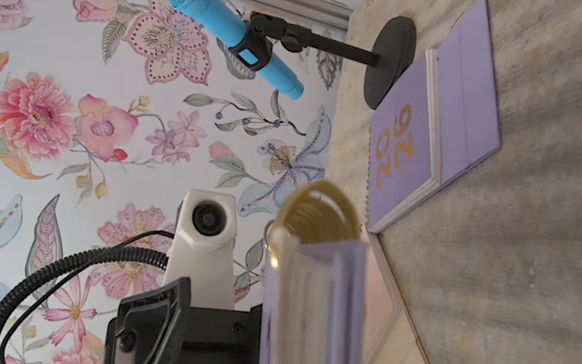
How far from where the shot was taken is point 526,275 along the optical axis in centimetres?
32.5

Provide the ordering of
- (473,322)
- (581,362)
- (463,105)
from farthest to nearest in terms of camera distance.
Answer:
(463,105) > (473,322) > (581,362)

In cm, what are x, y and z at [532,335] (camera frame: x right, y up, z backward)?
(15.7, -9.4, -30.9)

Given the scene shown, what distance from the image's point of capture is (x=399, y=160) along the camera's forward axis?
522 mm

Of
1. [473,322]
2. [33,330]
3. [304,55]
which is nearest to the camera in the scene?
[473,322]

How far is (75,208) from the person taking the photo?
778 millimetres

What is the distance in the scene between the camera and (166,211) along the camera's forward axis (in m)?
0.816

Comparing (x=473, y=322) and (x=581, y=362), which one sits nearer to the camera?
(x=581, y=362)

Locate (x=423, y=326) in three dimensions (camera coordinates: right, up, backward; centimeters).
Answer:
(12.1, -12.4, -43.4)

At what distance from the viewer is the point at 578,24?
1.086 ft

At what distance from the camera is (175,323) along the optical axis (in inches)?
7.53

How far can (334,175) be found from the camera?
30.53 inches

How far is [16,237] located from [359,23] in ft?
2.102

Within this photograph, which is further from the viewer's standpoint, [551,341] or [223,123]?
[223,123]

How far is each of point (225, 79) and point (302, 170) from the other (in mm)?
206

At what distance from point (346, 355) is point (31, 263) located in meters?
0.813

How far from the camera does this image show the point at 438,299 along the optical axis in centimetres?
41.9

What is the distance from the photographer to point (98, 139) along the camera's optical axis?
2.630ft

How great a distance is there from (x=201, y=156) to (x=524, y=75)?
57.8 cm

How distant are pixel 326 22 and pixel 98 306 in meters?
0.623

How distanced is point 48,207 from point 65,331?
188mm

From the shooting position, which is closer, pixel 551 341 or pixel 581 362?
pixel 581 362

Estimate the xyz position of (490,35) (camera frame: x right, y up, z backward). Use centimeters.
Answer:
(17.4, 11.9, -42.9)
